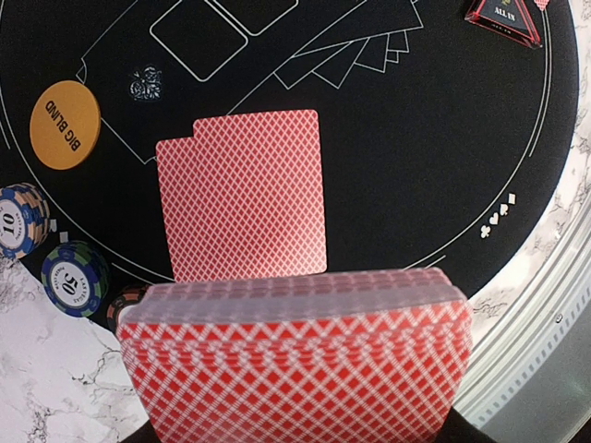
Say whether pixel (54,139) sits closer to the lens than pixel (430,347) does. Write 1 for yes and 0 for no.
0

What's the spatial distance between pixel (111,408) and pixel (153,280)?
12.8 centimetres.

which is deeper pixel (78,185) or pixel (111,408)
Pixel (111,408).

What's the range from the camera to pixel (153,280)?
16.0 centimetres.

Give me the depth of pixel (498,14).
14.4 centimetres.

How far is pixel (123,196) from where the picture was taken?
14.6 centimetres.

